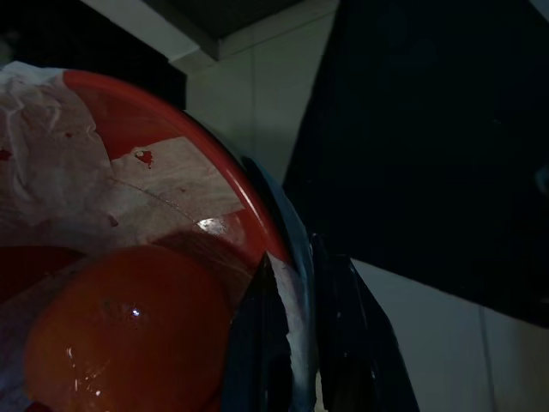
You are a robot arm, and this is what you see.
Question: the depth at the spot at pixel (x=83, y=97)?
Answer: Depth: 3.7 inches.

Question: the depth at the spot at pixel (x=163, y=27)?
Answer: Depth: 37.0 inches.

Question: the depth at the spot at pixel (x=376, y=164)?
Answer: Depth: 33.2 inches.

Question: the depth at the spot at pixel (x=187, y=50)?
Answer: Depth: 41.9 inches.

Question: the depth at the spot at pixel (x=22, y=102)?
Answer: Depth: 3.9 inches.

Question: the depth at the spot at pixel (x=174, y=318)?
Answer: Depth: 4.1 inches.

